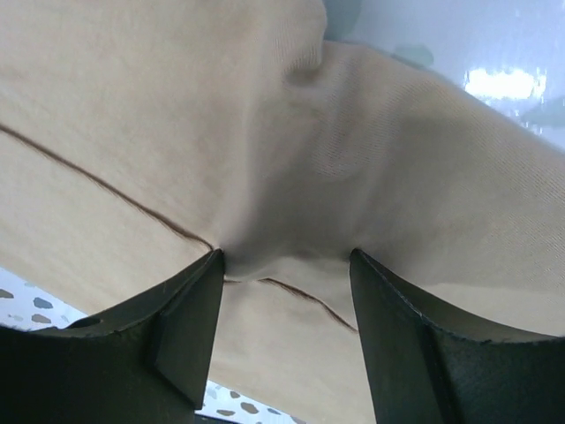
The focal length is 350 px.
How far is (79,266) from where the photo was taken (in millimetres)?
203

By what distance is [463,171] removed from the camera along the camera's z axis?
0.11 meters

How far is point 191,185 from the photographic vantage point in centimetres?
14.6

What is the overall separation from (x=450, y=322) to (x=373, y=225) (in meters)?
0.06

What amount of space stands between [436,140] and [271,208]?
0.208 ft

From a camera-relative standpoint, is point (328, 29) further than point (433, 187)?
No

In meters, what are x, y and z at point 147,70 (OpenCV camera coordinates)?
(-0.049, -0.051, 0.119)

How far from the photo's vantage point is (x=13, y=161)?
161 mm

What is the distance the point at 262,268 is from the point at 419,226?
0.07 metres

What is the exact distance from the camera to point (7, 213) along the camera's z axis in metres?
0.19

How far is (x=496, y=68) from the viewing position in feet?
0.32

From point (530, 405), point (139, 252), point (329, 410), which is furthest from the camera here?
point (329, 410)

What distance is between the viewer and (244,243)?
14.9 centimetres

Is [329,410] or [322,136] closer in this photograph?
[322,136]

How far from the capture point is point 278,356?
210mm

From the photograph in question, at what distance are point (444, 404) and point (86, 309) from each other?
239 millimetres

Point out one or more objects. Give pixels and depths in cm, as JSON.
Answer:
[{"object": "cloth", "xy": [266, 150], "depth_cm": 12.2}]

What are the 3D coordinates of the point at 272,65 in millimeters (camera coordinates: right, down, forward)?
(-5, -46, 105)
